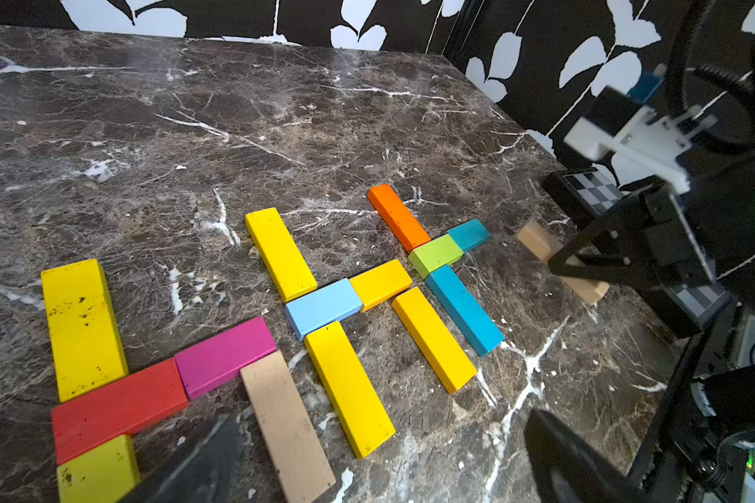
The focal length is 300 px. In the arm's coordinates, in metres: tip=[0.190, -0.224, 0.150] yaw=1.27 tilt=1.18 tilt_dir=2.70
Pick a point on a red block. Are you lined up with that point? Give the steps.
Red block: at (125, 406)
Spot straight below the gripper: (317, 469)
Offset right in the picture ≈ -0.116 m
Offset up in the picture ≈ 0.026 m
Picture right, in the arm's axes = (cos(yaw), sin(yaw)) = (cos(1.27), sin(1.27)) = (0.296, 0.955)
Picture up, in the arm's axes = (-sin(yaw), cos(yaw)) = (-0.955, 0.296)
Move = offset right × picture right + offset up × picture up = -0.116 × (0.296, 0.955) + 0.026 × (-0.955, 0.296) = (-0.059, -0.103) m
Target = tip + move = (0.190, -0.224) + (-0.059, -0.103) = (0.131, -0.327) m
Length of the move = √((-0.059)² + (-0.103)²) = 0.119 m
Lined up (within 0.02 m)? 0.119 ≥ 0.02, so no
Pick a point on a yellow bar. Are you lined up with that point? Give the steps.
Yellow bar: at (90, 364)
Spot straight below the gripper: (317, 469)
Offset right in the picture ≈ -0.144 m
Offset up in the picture ≈ 0.046 m
Picture right, in the arm's axes = (cos(yaw), sin(yaw)) = (cos(1.27), sin(1.27)) = (0.296, 0.955)
Picture up, in the arm's axes = (-sin(yaw), cos(yaw)) = (-0.955, 0.296)
Move = offset right × picture right + offset up × picture up = -0.144 × (0.296, 0.955) + 0.046 × (-0.955, 0.296) = (-0.087, -0.124) m
Target = tip + move = (0.190, -0.224) + (-0.087, -0.124) = (0.103, -0.348) m
Length of the move = √((-0.087)² + (-0.124)²) = 0.151 m
Lined up (within 0.02 m)? 0.151 ≥ 0.02, so no
